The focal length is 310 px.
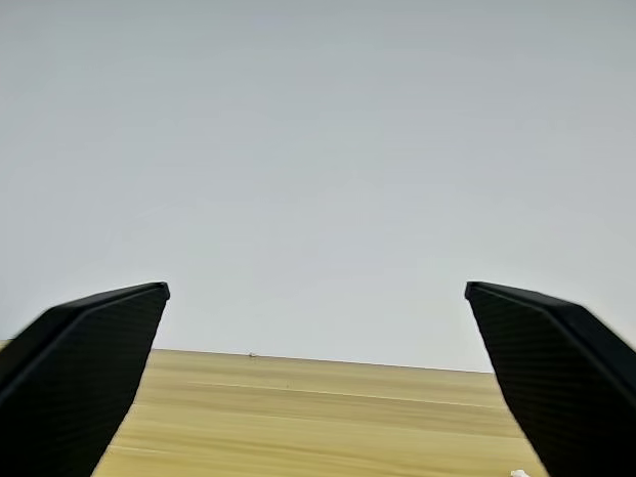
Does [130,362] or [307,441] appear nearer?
[130,362]

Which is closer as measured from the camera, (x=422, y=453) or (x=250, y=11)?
(x=422, y=453)

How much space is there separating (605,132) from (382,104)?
0.46 metres

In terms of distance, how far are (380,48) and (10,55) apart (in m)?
0.93

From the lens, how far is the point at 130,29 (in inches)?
29.93

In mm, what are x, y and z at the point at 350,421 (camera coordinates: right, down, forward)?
(46, 259, 425)

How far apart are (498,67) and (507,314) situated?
77.6cm

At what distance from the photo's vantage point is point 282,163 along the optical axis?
0.73 metres

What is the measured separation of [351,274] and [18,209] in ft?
2.86

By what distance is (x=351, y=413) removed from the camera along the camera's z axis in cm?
45.2

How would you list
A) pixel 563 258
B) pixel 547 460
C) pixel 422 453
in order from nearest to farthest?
pixel 547 460
pixel 422 453
pixel 563 258

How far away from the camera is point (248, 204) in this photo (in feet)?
2.43

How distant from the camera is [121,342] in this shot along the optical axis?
2.81 inches

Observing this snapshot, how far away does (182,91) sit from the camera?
760mm

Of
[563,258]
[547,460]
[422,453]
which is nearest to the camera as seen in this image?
[547,460]

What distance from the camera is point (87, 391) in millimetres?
59

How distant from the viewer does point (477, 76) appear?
676mm

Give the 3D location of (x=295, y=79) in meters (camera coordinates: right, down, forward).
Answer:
(-0.051, -0.357, 0.725)

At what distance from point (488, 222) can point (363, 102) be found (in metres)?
0.38

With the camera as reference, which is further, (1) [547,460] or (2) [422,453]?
(2) [422,453]

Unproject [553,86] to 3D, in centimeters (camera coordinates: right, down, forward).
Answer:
(48.3, -31.1, 65.6)

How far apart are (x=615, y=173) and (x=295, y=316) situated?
736 mm

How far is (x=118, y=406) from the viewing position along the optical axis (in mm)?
69
